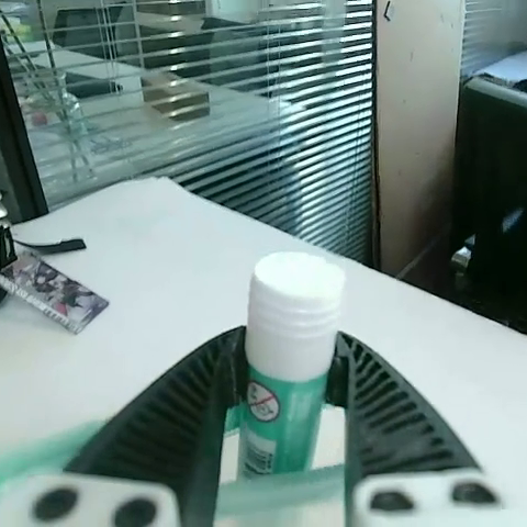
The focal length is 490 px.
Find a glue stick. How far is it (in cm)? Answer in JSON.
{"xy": [296, 288], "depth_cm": 11.8}
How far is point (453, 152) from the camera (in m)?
1.329
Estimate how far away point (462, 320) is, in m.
0.480
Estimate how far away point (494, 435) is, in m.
0.371
